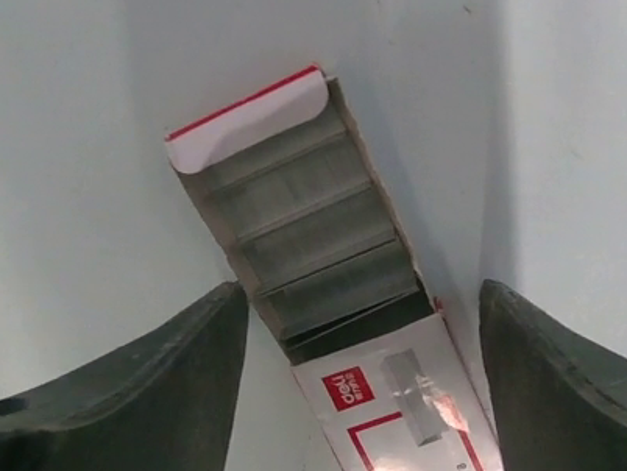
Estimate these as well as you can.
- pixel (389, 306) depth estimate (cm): 14.2
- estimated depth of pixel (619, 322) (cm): 14.8
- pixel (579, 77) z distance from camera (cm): 13.2
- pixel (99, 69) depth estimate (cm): 14.3
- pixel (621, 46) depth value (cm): 13.0
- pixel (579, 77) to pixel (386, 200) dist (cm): 5.2
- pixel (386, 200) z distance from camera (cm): 13.3
